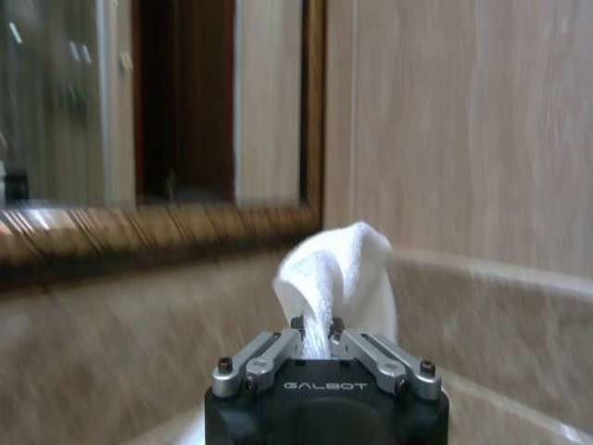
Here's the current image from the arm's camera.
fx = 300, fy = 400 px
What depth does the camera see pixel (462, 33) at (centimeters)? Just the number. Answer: 39.8
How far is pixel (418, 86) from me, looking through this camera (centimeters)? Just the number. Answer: 44.0
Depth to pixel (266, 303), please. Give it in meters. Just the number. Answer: 0.366
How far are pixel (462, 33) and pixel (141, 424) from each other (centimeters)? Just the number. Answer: 49.8
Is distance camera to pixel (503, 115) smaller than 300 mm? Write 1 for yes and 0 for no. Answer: 0
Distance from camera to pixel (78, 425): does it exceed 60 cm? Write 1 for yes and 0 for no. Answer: 0
